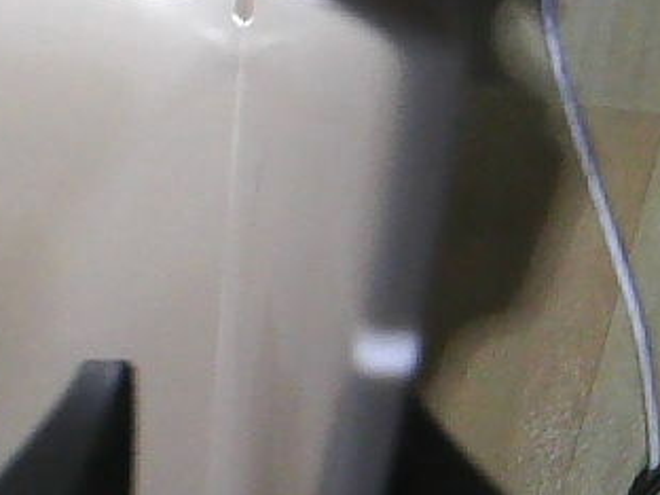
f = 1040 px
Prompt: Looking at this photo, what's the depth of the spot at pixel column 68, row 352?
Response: About 26.9 cm

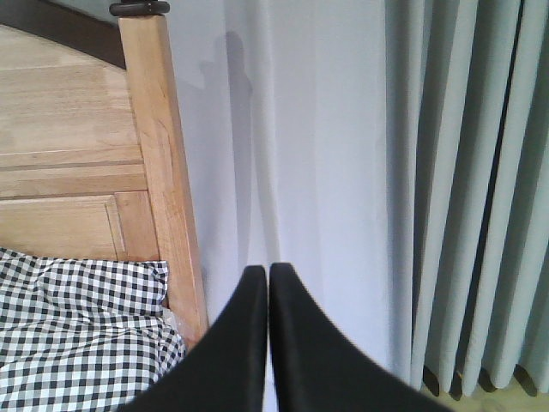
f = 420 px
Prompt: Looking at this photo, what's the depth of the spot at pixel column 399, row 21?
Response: About 83.3 cm

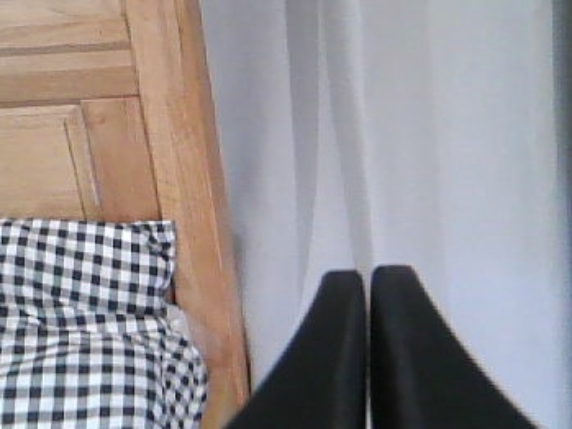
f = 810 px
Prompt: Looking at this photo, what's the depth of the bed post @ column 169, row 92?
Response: About 83.5 cm

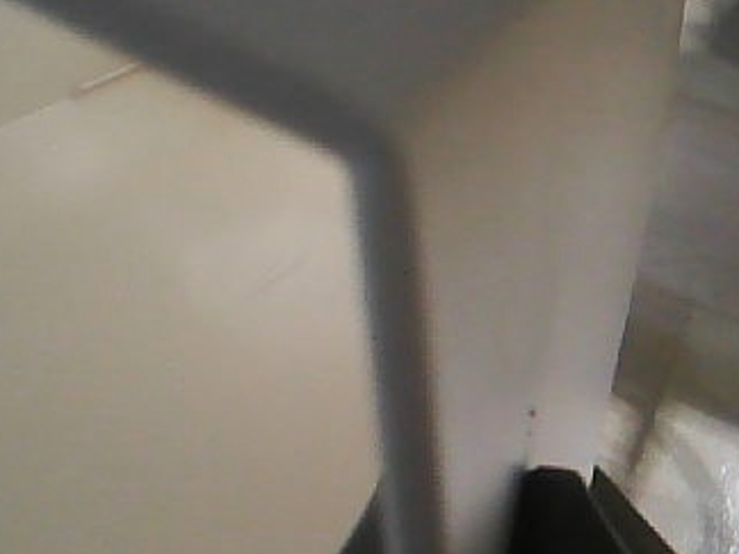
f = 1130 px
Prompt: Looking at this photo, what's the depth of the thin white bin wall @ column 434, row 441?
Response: About 7.9 cm

